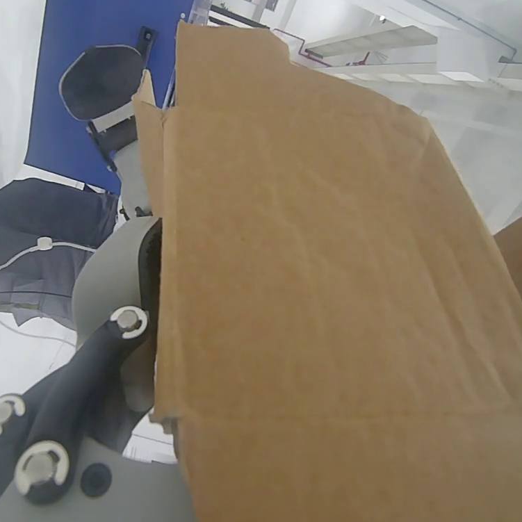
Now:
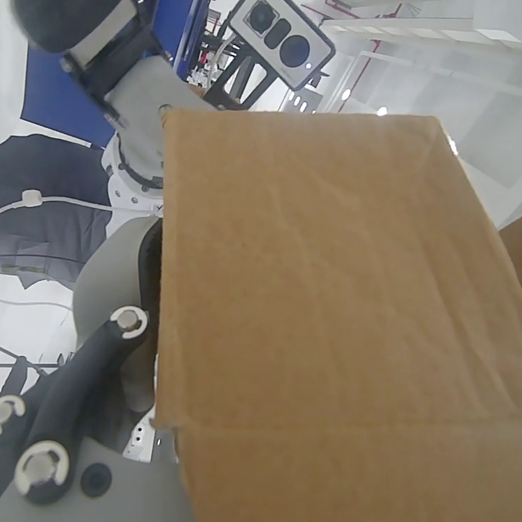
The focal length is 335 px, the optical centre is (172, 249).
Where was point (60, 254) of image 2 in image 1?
[54, 290]
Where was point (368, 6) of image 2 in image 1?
[338, 55]
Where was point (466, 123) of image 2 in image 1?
hidden
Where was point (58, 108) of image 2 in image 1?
[56, 155]
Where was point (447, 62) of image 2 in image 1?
[415, 103]
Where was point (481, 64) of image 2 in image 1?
[447, 104]
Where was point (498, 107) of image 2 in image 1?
[467, 142]
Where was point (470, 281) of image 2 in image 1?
moved
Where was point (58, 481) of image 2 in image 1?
on the gripper
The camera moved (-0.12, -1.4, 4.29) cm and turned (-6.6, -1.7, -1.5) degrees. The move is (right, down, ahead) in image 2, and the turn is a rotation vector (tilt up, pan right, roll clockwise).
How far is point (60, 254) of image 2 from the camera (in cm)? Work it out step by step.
Match in image 1: (54, 290)
Lens distortion: small
Without the rotation = (54, 290) rotated by (6.6, 1.7, 1.5) degrees = (65, 248)
Parallax in y = 248 − 254 = -6 px, too small to triangulate
Estimated depth ≈ 73.8 cm
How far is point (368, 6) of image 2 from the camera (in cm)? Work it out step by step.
Match in image 1: (338, 55)
Lens distortion: too large to triangulate
Estimated depth ≈ 625.9 cm
